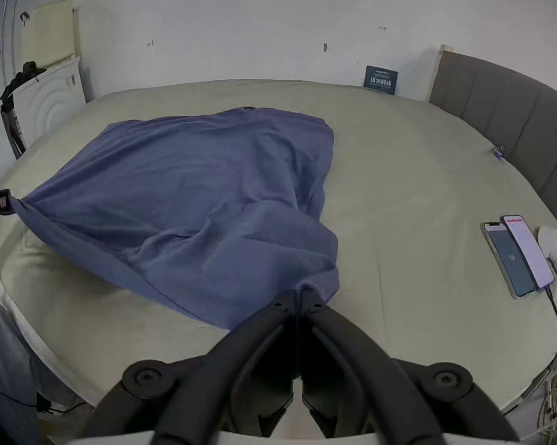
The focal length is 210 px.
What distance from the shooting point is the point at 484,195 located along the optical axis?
0.890ft

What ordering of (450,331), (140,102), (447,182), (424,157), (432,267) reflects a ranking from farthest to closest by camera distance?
1. (140,102)
2. (424,157)
3. (447,182)
4. (432,267)
5. (450,331)

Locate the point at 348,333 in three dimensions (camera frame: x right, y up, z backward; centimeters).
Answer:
(2.5, -4.2, -7.0)

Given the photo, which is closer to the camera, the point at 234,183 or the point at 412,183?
the point at 234,183

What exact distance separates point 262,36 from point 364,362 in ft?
3.81

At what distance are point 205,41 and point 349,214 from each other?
3.724ft

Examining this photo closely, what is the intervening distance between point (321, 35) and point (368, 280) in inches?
41.90

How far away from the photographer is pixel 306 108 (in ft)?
1.73

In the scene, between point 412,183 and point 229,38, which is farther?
point 229,38

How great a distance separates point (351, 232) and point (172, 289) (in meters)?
0.20

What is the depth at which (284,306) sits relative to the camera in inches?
3.69

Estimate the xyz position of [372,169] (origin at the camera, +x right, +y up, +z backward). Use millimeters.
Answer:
(157, 87, -327)

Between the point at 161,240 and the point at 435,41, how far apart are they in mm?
1333

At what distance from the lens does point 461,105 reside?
527 millimetres

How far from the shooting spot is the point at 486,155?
361 millimetres

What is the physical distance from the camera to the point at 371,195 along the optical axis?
0.28m

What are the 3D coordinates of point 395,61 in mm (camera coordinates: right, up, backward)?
(564, 791, -735)

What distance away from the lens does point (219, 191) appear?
10.18 inches

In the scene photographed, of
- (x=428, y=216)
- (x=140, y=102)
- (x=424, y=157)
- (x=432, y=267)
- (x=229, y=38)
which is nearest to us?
(x=432, y=267)

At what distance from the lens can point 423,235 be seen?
0.764 feet

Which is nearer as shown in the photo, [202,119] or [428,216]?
[428,216]

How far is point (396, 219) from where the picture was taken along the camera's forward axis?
0.828 ft

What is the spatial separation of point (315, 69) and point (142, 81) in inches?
40.68
